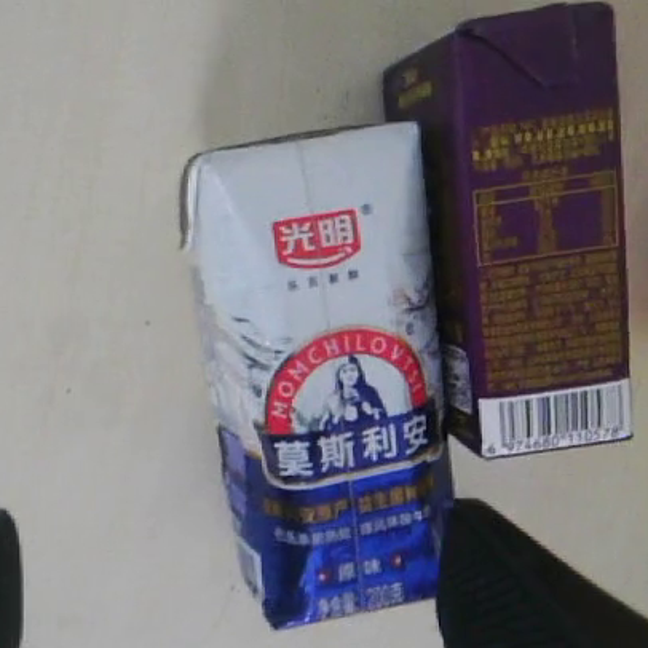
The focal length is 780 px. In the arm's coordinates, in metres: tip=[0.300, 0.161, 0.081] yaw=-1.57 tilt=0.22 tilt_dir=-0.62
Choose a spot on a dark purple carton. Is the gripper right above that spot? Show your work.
Dark purple carton: at (511, 96)
Going straight down, the gripper lands at: (182, 412)
Gap right in the image ~ 0.057 m
Gap up in the image ~ 0.075 m
Image right, in the arm's axes = (cos(yaw), sin(yaw)) = (cos(-1.57), sin(-1.57)) = (0.001, -1.000)
Image up, in the arm's axes = (-sin(yaw), cos(yaw)) = (1.000, 0.001)
Move = gap right * image right + gap up * image up = 0.057 * (0.001, -1.000) + 0.075 * (1.000, 0.001) = (0.075, -0.057) m
Target = tip + move = (0.300, 0.161) + (0.075, -0.057) = (0.375, 0.104) m
Distance to move = sqrt(0.075**2 + (-0.057)**2) = 0.094 m
Lined up (within 0.02 m)? 0.094 >= 0.02, so no
